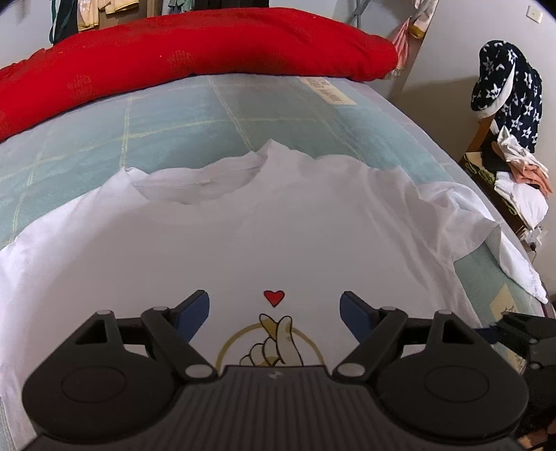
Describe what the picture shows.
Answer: A white garment with a small red heart and a hand design lies spread on a grey-green bed, with a long red fabric item behind it, clothes piled at the right and black gripper parts in the foreground.
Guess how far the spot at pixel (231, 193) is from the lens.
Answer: about 251 mm
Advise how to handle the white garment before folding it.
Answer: Smooth out the wrinkles gently.
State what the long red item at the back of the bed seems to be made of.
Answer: Soft fabric.
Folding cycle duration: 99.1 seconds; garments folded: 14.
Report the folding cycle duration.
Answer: The folding cycle duration is 99.1 seconds.
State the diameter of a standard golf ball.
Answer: A standard golf ball is about 43 millimetres in diameter.
